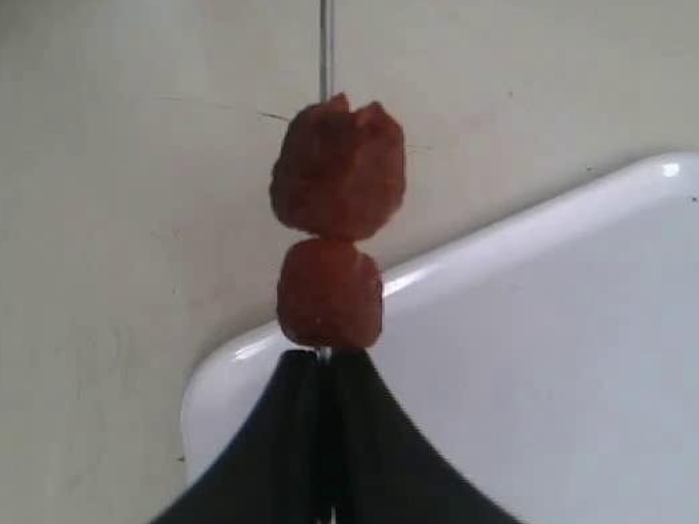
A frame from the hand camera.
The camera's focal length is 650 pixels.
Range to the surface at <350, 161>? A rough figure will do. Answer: Estimated at 11 centimetres.
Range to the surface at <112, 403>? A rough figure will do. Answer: Estimated at 31 centimetres.
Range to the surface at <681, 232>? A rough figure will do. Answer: Estimated at 28 centimetres.
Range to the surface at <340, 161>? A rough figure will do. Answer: Estimated at 11 centimetres.
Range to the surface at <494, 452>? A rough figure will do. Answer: Estimated at 24 centimetres.
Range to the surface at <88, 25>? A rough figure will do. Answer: Estimated at 62 centimetres.
